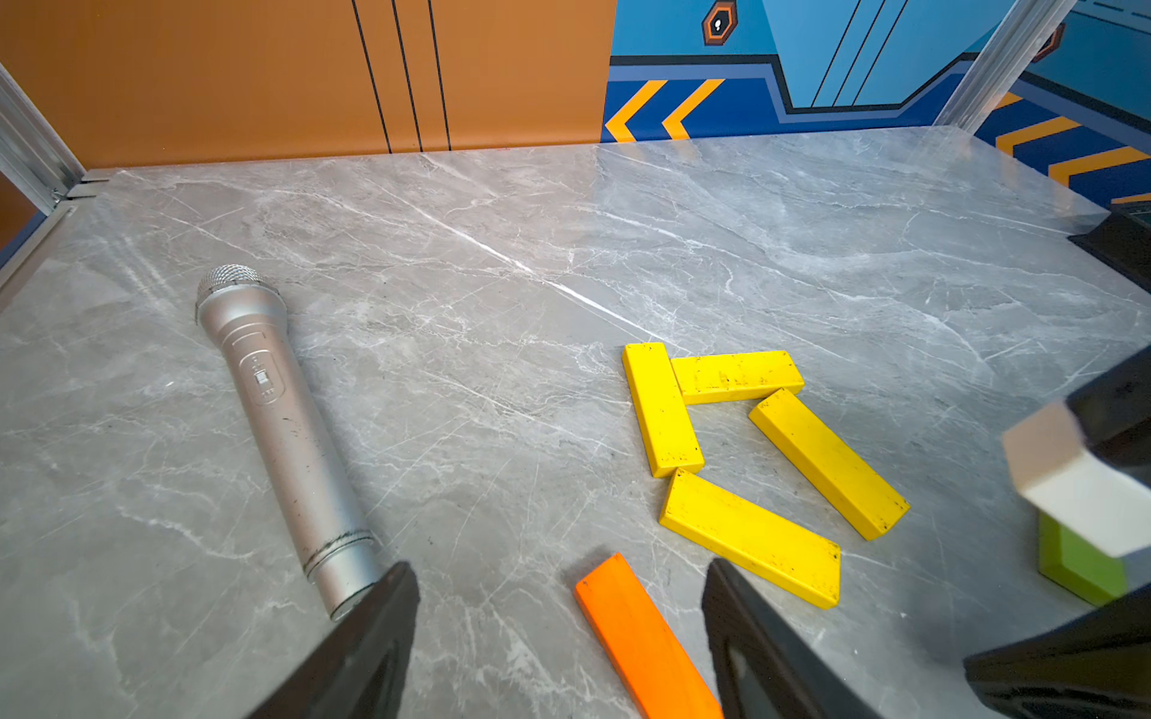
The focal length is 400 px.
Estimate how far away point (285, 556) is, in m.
0.211
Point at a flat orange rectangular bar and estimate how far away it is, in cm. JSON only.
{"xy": [645, 642], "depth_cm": 19.0}
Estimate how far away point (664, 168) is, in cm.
48.8
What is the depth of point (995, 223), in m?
0.459
